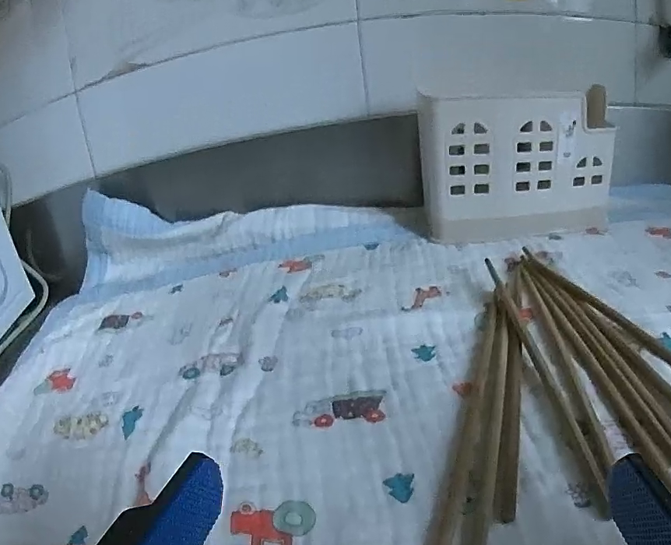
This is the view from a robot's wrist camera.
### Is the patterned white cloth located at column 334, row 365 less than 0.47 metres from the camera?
Yes

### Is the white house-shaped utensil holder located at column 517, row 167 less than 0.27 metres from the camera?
No

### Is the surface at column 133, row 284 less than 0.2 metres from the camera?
No

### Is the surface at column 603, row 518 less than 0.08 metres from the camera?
No

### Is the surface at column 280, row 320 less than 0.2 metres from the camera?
No

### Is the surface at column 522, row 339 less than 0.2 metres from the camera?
No

